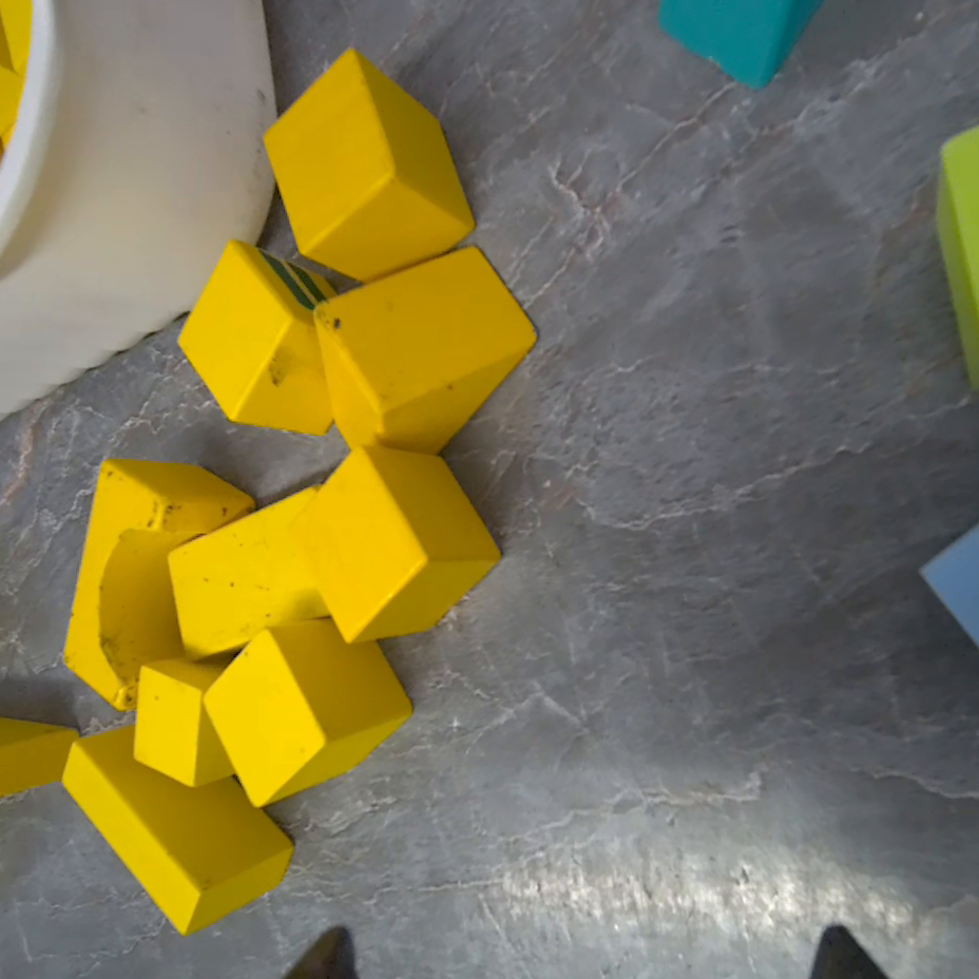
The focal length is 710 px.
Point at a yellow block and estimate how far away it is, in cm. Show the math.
Pixel: (203, 848)
Edge pixels: (109, 732), (247, 902)
Size in the image = √((247 − 109)² + (902 − 732)²) = 219 px
Actual size ≈ 6.1 cm
Depth = focal length × actual size ÷ size in the image = 710 × 6.1 ÷ 219 = 19.8 cm
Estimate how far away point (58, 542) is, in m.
0.252
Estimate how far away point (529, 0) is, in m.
0.163
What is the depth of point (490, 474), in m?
0.172
